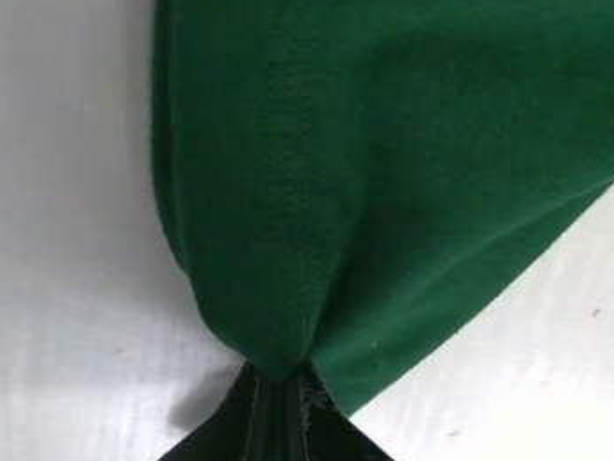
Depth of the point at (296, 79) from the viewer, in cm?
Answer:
12.2
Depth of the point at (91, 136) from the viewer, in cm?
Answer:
12.1
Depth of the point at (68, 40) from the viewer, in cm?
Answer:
11.4
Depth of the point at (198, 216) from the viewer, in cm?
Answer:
12.8
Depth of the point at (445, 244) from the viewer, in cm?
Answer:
13.7
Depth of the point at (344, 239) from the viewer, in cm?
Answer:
13.5
